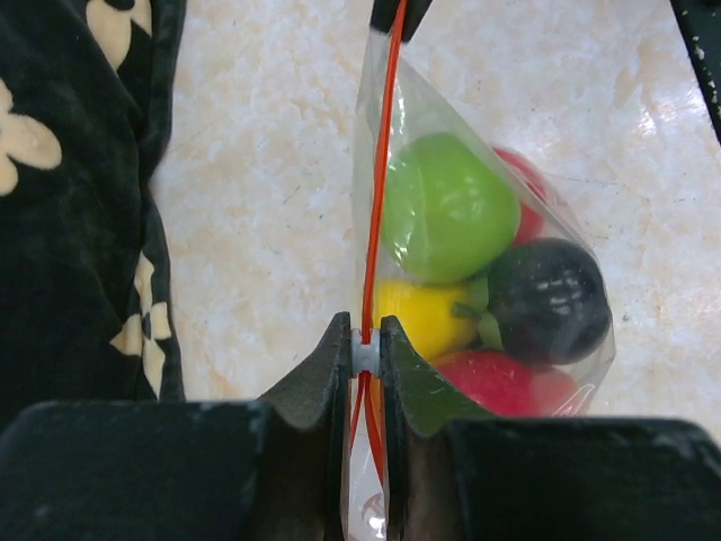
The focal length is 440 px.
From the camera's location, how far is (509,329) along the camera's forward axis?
0.216 metres

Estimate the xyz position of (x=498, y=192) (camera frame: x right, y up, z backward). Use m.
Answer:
(0.067, 0.040, -0.224)

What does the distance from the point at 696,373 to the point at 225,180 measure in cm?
43.3

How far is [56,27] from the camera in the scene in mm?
382

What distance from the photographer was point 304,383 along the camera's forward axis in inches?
3.52

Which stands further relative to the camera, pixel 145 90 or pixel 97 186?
pixel 145 90

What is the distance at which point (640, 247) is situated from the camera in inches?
12.28

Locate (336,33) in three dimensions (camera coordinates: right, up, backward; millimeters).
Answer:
(-28, 225, -413)

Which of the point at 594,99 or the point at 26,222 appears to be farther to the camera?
the point at 26,222

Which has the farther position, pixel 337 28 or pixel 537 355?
pixel 337 28

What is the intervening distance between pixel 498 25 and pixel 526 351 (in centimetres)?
28.1

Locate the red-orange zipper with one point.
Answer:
(381,192)

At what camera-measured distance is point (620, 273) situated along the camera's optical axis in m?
0.316

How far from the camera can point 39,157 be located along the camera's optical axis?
36.7 centimetres

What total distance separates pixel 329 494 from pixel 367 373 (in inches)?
2.33

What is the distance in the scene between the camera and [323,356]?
10.7cm

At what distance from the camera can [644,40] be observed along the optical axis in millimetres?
317

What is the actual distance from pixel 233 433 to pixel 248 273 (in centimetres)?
41.5
